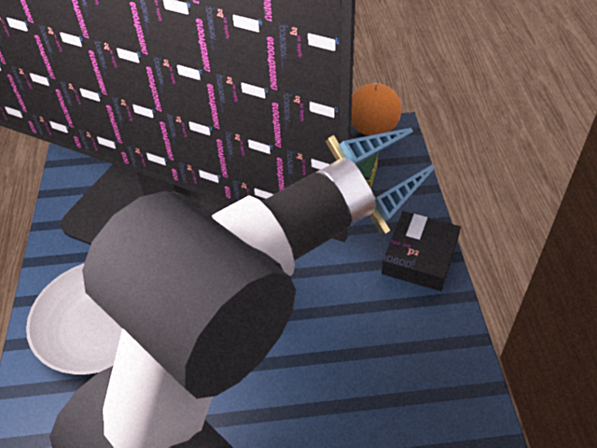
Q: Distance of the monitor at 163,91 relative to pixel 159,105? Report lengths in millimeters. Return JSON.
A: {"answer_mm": 26}
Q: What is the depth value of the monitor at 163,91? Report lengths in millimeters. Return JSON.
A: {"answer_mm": 689}
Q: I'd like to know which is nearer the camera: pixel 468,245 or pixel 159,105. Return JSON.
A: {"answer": "pixel 159,105"}
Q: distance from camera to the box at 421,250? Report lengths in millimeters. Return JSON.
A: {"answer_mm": 782}
